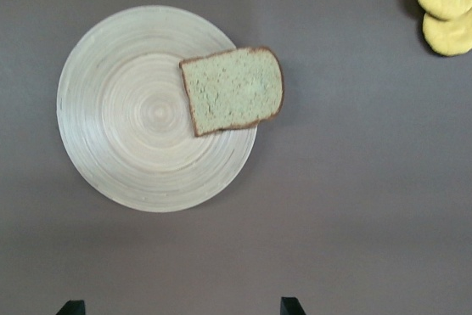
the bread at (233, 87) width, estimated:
5.5 inches
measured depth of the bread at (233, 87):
18.4 inches
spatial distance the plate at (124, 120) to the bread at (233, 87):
7.1 inches
